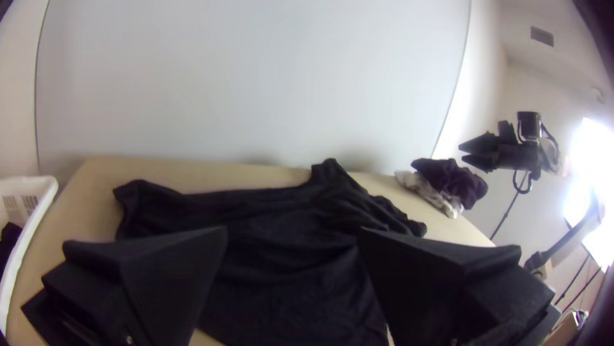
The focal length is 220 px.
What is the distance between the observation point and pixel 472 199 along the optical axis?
24.01 inches

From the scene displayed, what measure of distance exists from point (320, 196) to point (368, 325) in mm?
321

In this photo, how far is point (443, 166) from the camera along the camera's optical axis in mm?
646

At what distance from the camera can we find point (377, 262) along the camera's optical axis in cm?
8.5

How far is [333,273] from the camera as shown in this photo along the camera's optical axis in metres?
0.31

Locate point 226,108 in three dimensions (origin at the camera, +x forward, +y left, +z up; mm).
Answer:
(620, 196, 206)

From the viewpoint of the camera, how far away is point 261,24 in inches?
20.70

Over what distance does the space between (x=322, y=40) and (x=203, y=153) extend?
1.738ft

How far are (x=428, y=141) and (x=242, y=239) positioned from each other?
1134 mm

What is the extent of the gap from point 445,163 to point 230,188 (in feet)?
2.38

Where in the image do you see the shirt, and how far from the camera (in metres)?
(288, 269), 0.307 metres

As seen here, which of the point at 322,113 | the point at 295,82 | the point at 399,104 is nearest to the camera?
the point at 295,82

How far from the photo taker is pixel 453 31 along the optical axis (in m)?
0.73

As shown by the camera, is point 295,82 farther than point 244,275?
Yes

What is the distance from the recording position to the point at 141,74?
1.533 ft

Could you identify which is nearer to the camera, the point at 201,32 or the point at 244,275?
the point at 244,275

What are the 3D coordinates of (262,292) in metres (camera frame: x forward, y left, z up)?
(0.264, 0.039, -0.153)

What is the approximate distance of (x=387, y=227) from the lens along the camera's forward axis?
44.5cm
